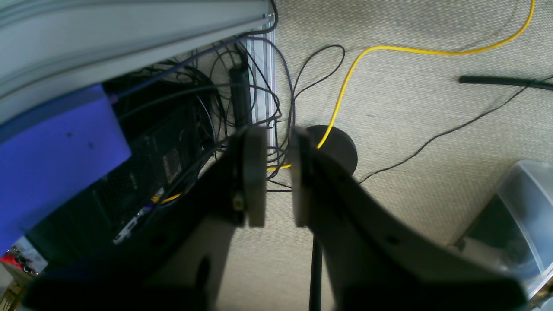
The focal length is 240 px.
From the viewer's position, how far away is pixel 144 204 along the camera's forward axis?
0.509m

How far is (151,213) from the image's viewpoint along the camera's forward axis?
0.520m

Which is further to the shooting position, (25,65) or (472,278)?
(25,65)

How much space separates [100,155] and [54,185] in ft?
0.081

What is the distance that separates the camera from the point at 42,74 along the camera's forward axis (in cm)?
11.6

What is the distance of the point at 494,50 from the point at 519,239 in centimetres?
50.1

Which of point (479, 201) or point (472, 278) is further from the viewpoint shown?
point (479, 201)

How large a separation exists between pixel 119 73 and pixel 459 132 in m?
0.763

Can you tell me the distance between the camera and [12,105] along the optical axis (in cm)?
10.5

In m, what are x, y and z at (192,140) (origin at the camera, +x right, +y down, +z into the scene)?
(-0.234, -0.042, 0.655)

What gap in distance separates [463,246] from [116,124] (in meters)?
1.028

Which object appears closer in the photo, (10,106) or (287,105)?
(10,106)

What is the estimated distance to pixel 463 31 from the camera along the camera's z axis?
0.510 m

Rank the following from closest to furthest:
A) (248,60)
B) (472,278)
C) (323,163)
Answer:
1. (472,278)
2. (323,163)
3. (248,60)

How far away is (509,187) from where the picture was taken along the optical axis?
2.173 feet

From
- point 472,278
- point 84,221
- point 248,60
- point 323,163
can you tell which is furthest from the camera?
point 248,60

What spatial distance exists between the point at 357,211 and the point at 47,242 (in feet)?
1.557

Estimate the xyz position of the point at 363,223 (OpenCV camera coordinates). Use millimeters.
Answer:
(23, 18, 62)

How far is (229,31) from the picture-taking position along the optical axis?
0.321 m

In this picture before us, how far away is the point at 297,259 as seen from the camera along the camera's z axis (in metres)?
1.078

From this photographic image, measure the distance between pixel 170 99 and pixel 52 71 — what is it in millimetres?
505

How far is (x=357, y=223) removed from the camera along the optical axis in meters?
0.063

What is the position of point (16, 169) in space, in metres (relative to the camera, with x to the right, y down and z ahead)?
(-0.109, 0.006, 0.098)
